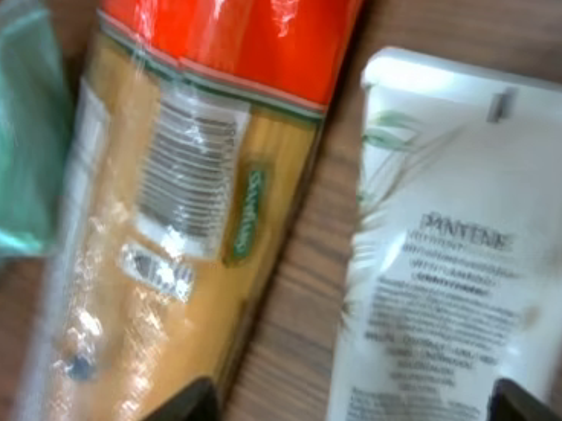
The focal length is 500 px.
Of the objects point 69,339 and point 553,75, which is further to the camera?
point 69,339

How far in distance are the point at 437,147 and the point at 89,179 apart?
0.332ft

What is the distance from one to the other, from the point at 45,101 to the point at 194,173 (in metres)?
0.07

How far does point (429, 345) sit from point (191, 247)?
0.07 meters

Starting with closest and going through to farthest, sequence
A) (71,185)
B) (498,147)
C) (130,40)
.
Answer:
(498,147), (130,40), (71,185)

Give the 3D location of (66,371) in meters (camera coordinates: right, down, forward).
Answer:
(-0.070, 0.053, 0.173)

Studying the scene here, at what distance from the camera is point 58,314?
0.569ft

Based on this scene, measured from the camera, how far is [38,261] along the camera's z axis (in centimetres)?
23.6

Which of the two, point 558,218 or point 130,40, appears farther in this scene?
point 130,40

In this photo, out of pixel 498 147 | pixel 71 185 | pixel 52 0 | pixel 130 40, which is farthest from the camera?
pixel 52 0

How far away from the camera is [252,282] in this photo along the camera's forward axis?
6.38 inches

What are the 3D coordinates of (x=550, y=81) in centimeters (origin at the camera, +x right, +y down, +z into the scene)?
(7.3, -3.5, 12.6)

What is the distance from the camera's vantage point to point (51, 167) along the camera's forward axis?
0.564ft

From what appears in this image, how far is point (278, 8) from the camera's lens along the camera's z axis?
4.88 inches

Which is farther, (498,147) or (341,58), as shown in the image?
(341,58)

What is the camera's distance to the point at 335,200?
0.16 m

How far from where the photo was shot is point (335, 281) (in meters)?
0.17

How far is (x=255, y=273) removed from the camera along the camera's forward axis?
0.529ft

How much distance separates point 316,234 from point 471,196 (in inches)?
2.48

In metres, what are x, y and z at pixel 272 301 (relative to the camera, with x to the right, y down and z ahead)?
(-0.002, 0.033, 0.179)

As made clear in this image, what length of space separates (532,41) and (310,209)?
0.08 m

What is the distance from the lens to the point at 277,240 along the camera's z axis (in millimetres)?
163

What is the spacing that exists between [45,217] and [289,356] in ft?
0.31
